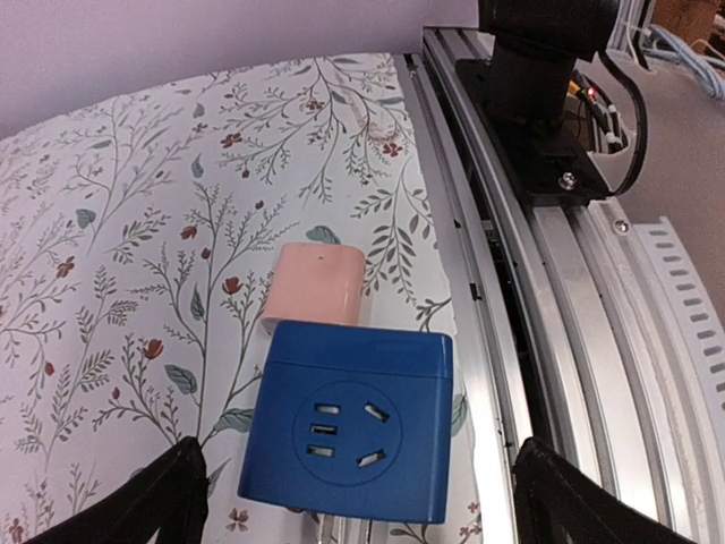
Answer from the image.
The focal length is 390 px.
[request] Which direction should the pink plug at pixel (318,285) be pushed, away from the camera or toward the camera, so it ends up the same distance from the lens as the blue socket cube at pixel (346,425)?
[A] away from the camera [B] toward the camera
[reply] B
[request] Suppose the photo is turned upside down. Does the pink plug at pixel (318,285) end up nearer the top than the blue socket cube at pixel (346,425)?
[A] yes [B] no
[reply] B
